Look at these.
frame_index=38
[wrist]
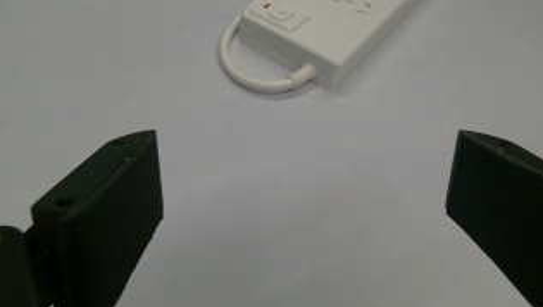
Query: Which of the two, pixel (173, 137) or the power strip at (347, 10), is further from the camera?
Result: power strip at (347, 10)
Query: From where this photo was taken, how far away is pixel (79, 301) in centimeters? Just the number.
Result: 7.2
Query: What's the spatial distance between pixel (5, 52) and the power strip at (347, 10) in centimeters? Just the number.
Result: 24.5
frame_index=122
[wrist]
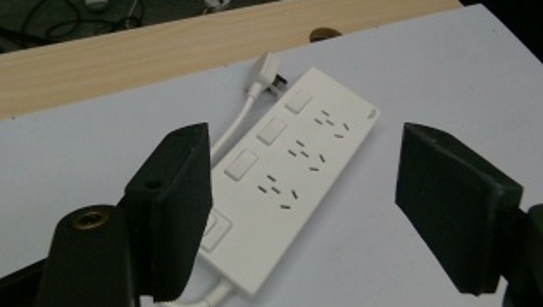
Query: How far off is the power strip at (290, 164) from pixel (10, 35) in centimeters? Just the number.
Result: 121.5
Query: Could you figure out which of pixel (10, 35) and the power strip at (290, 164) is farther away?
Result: pixel (10, 35)
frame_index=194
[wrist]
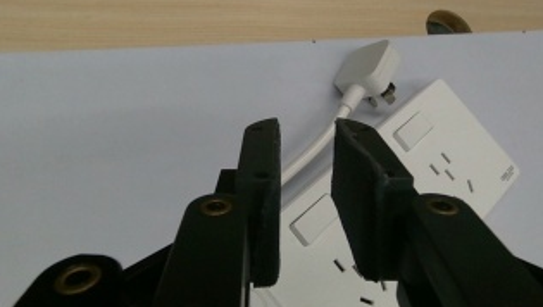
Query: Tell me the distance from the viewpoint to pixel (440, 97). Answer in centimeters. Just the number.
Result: 24.7
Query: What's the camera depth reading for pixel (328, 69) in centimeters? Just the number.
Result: 26.2
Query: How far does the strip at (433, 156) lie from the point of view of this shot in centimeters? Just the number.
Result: 23.2
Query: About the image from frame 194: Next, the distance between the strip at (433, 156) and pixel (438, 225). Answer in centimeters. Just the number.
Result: 18.0
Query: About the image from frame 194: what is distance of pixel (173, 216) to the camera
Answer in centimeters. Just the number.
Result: 21.0
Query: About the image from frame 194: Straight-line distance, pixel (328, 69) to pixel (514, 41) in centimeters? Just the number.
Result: 17.8
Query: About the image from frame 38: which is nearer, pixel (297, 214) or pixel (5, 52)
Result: pixel (297, 214)
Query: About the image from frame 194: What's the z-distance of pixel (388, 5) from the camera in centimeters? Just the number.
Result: 32.3
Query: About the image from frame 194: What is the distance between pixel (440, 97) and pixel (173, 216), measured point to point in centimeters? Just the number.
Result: 18.7
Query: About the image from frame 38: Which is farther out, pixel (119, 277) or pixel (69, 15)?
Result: pixel (69, 15)
